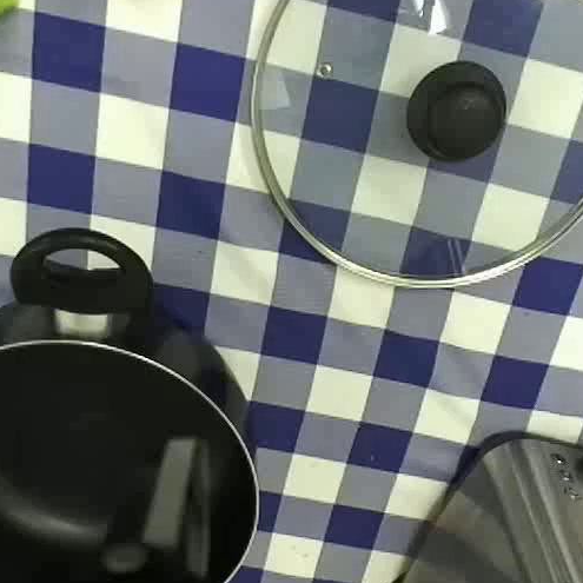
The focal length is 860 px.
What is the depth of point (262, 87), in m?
0.56
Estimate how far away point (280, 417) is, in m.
0.68
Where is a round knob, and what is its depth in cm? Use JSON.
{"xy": [457, 104], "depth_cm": 51.6}
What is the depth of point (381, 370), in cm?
66.1
